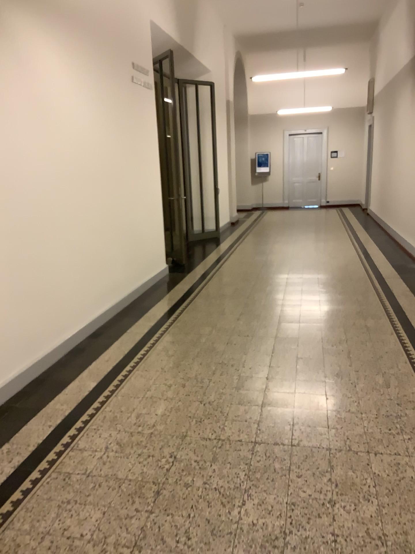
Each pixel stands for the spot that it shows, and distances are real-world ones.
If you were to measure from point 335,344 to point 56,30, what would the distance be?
11.3 feet

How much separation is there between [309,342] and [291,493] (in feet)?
6.22

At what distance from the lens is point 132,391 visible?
3211 millimetres

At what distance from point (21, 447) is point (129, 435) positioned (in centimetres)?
60

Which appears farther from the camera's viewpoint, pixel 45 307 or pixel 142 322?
pixel 142 322

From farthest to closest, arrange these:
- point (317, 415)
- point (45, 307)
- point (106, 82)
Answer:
point (106, 82)
point (45, 307)
point (317, 415)

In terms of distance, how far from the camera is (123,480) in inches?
90.7

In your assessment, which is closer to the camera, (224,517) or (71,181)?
(224,517)

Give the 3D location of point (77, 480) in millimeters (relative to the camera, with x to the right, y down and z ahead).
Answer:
(-643, 1044, 2320)

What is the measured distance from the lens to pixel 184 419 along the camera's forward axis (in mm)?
2822

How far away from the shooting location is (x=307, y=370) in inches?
135

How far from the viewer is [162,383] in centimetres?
332

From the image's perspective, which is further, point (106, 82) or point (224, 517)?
point (106, 82)

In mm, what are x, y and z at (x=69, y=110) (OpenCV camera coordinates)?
(-1190, -1389, 4027)

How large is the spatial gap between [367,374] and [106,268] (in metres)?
2.73

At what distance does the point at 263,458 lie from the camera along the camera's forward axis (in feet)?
7.92

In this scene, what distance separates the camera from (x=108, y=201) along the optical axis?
4.82 metres

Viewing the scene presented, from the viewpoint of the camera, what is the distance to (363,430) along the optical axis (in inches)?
104

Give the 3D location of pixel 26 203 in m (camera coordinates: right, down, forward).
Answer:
(-1.33, -0.50, 3.42)

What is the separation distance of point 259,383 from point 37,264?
1887mm

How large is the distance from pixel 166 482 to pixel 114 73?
4193 mm

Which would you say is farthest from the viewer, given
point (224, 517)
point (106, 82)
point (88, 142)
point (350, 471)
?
point (106, 82)

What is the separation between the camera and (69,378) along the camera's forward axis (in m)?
3.44
